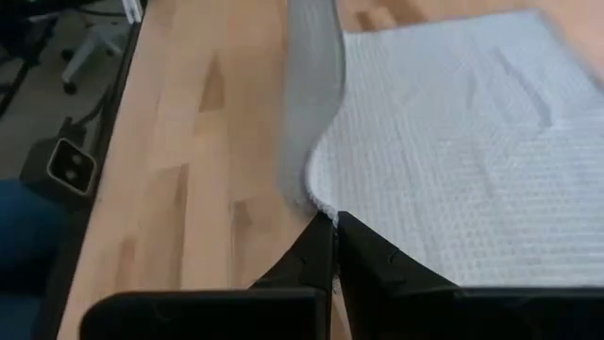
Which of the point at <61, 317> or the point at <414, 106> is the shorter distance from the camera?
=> the point at <61, 317>
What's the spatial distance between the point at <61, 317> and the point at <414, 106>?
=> ~352 millimeters
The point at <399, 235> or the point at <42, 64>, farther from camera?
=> the point at <42, 64>
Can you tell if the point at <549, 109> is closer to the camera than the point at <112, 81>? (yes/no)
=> yes
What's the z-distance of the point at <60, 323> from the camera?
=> ~231 millimeters
